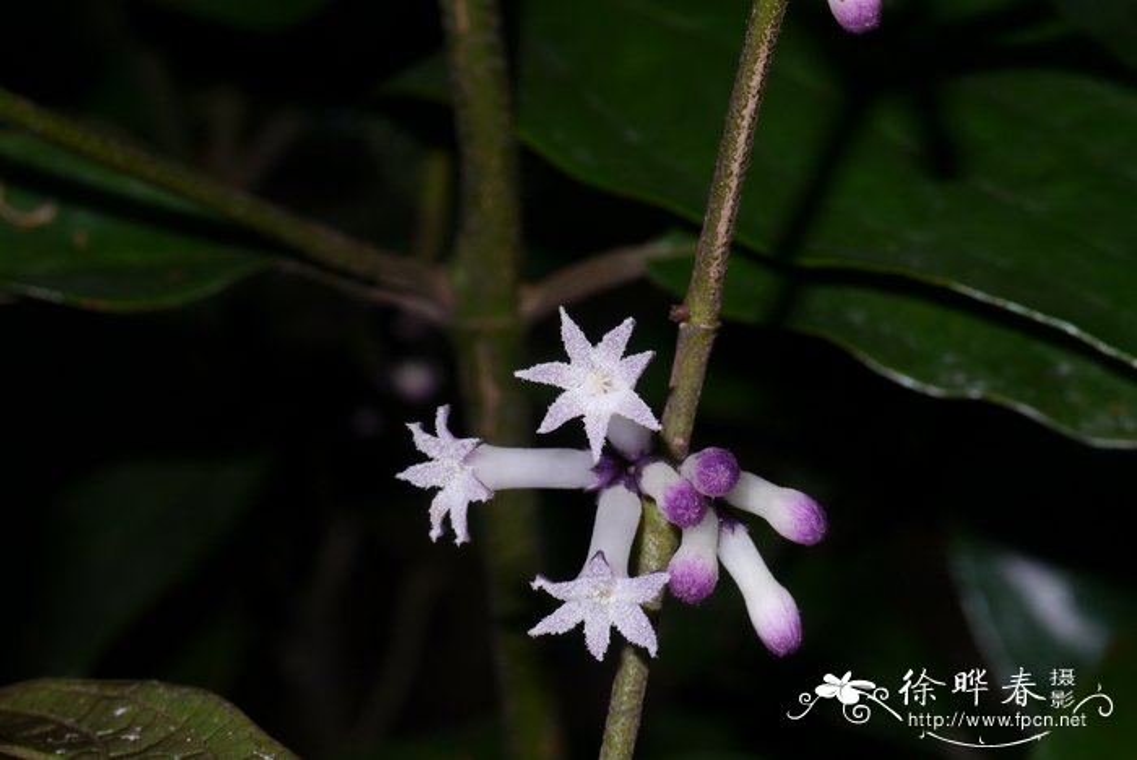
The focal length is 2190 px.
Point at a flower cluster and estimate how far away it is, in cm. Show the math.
Location: (624, 500)
Edges: (442, 406), (799, 617)
Size in pixels = √((799 − 442)² + (617 − 406)²) = 415 px
Physical size ≈ 3.0 cm
Depth = focal length × physical size ÷ size in pixels = 2190 × 3.0 ÷ 415 = 15.8 cm
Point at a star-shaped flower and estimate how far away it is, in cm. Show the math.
Location: (593, 382)
Edges: (562, 309), (598, 460)
Size in pixels = √((598 − 562)² + (460 − 309)²) = 155 px
Physical size ≈ 1.1 cm
Depth = focal length × physical size ÷ size in pixels = 2190 × 1.1 ÷ 155 = 15.5 cm
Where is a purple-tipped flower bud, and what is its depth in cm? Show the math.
Location: (759, 590)
Edges: (723, 522), (791, 650)
Size in pixels = √((791 − 723)² + (650 − 522)²) = 145 px
Physical size ≈ 1.1 cm
Depth = focal length × physical size ÷ size in pixels = 2190 × 1.1 ÷ 145 = 16.6 cm
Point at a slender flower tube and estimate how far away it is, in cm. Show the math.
Location: (486, 471)
Edges: (395, 476), (593, 470)
Size in pixels = √((593 − 395)² + (476 − 470)²) = 198 px
Physical size ≈ 1.5 cm
Depth = focal length × physical size ÷ size in pixels = 2190 × 1.5 ÷ 198 = 16.6 cm
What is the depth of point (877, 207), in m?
0.214
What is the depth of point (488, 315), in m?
0.228
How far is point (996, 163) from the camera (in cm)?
22.1
